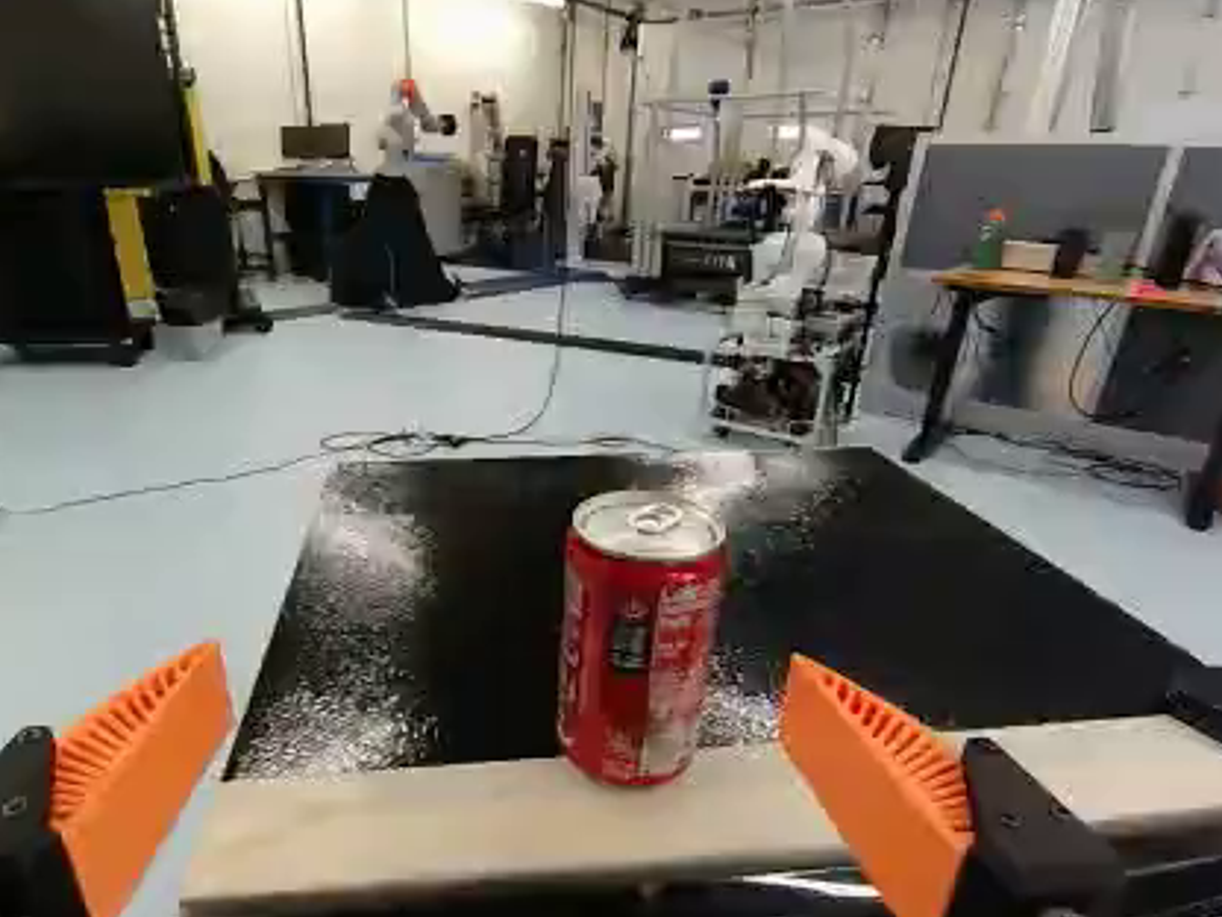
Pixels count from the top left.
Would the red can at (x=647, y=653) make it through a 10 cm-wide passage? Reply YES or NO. YES
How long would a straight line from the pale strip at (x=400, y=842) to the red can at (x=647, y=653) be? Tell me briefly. Approximately 11.1 cm.
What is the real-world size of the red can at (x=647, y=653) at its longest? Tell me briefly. Maybe 11.0 cm.
